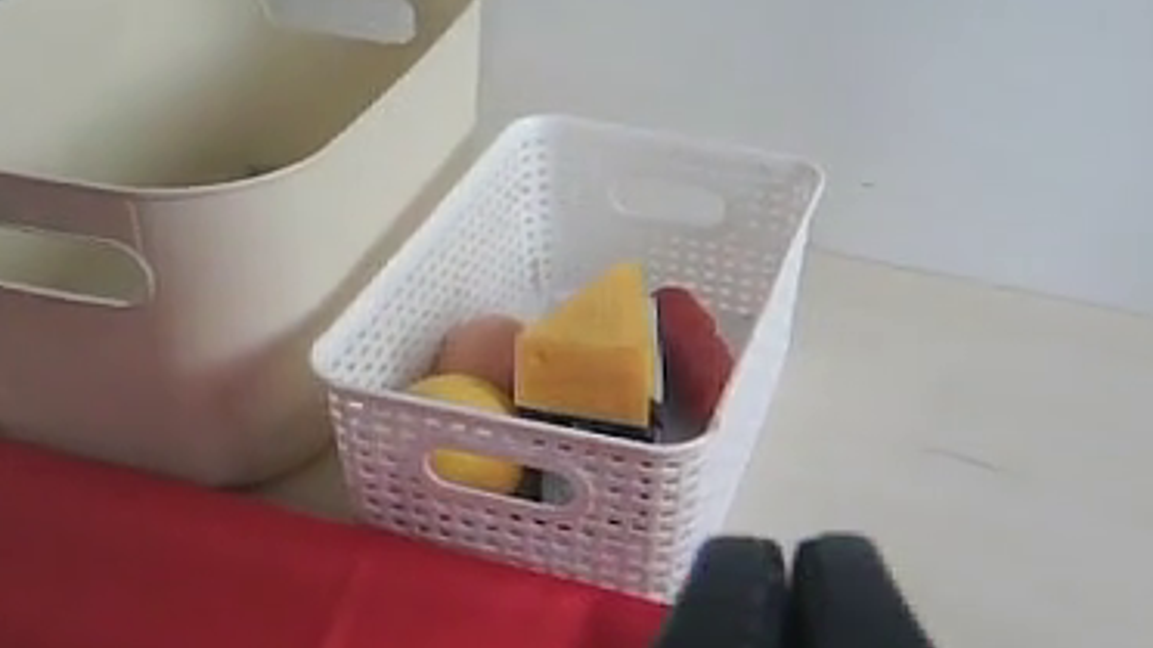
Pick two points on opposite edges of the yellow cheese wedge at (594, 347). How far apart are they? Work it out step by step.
Real size ≈ 5.1 cm
Endpoints: (516, 347), (655, 347)
Size in the image = 655 - 516 = 139 px
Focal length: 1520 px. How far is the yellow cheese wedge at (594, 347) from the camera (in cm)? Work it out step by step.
Depth = focal length · real size / size in the image = 1520 · 5.1 / 139 = 55.8 cm
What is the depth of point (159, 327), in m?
0.55
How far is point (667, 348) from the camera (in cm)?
65.6
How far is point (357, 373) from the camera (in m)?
0.56
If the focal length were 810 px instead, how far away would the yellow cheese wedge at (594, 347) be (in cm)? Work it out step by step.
Depth = focal length · real size / size in the image = 810 · 5.1 / 139 = 29.7 cm
